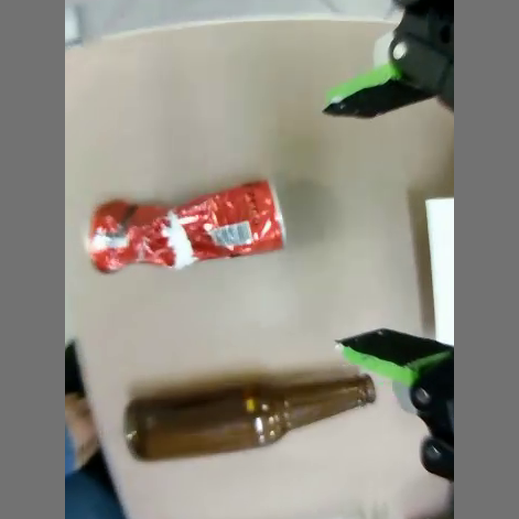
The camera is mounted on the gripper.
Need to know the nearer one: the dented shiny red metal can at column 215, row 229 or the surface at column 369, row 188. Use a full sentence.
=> For the dented shiny red metal can at column 215, row 229 versus the surface at column 369, row 188, closer to the camera is the dented shiny red metal can at column 215, row 229.
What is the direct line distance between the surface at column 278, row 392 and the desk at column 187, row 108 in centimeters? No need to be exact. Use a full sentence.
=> The real-world distance between the surface at column 278, row 392 and the desk at column 187, row 108 is approximately 23 centimetres.
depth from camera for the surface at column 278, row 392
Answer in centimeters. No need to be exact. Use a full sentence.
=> From the viewpoint of this photo, the surface at column 278, row 392 is 29 centimetres away.
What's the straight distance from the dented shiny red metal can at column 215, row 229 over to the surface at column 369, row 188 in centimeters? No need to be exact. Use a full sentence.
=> Between the dented shiny red metal can at column 215, row 229 and the surface at column 369, row 188, the distance is 13 centimetres.
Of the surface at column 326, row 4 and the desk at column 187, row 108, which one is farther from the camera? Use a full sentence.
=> Between the desk at column 187, row 108 and the surface at column 326, row 4, the object deeper in the scene is the surface at column 326, row 4.
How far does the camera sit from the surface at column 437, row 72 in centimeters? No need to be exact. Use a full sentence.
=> In this image, the depth of the surface at column 437, row 72 is roughly 8 centimetres.
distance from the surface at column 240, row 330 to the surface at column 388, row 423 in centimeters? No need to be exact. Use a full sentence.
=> The surface at column 240, row 330 and the surface at column 388, row 423 are 17 centimetres apart.
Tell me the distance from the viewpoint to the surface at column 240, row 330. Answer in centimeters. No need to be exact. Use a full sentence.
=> Relative to the camera, the surface at column 240, row 330 sits at a depth of 32 centimetres.
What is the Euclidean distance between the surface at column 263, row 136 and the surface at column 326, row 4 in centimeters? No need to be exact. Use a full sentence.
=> Measured point to point, the surface at column 263, row 136 and the surface at column 326, row 4 are 110 centimetres apart.
